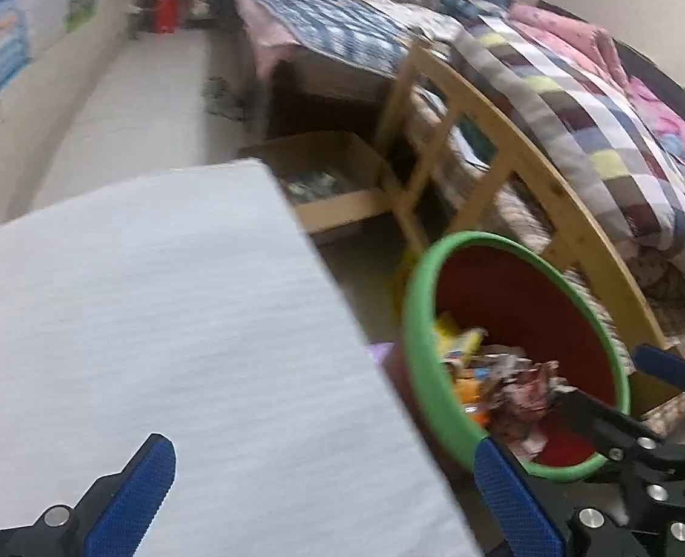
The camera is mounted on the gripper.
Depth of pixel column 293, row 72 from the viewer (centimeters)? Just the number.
73.1

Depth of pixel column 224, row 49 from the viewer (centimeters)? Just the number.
179.4

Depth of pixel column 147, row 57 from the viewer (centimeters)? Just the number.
160.1

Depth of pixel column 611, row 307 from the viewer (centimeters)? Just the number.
33.8

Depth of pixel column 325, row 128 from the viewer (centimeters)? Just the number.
86.6

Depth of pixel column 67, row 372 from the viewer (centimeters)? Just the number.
20.3

